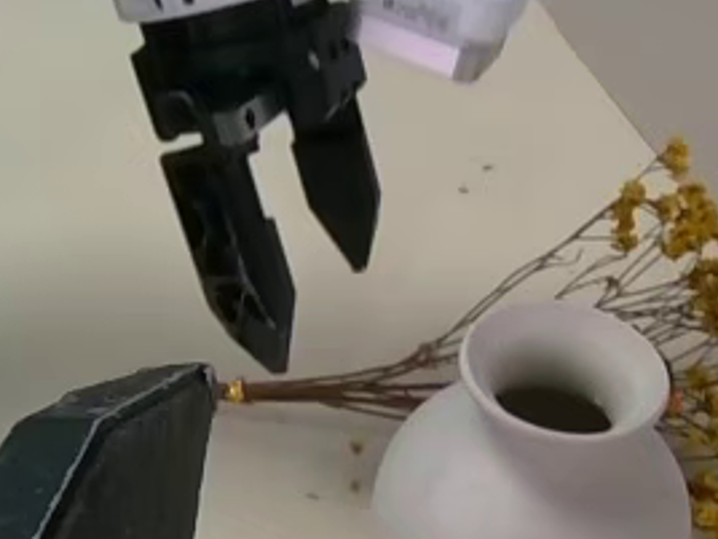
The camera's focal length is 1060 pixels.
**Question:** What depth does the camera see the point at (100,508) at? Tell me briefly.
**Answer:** The range from the camera to the point at (100,508) is 2.9 in.

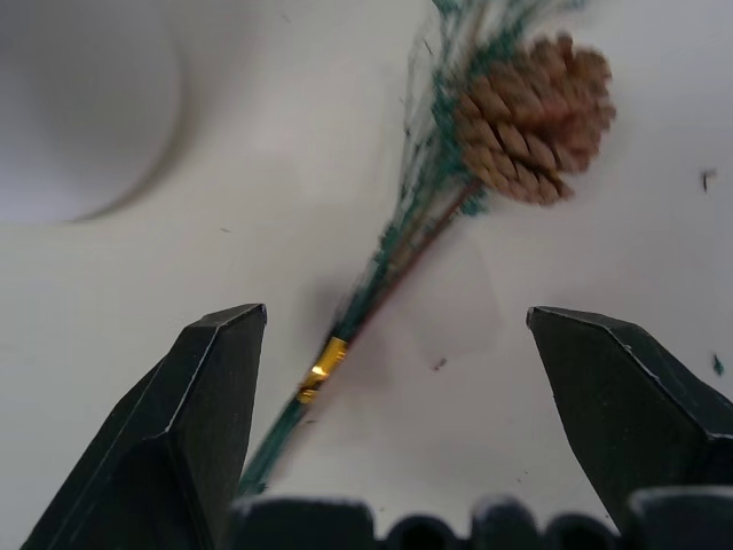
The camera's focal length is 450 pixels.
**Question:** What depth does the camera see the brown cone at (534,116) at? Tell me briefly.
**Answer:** The range from the camera to the brown cone at (534,116) is 4.6 in.

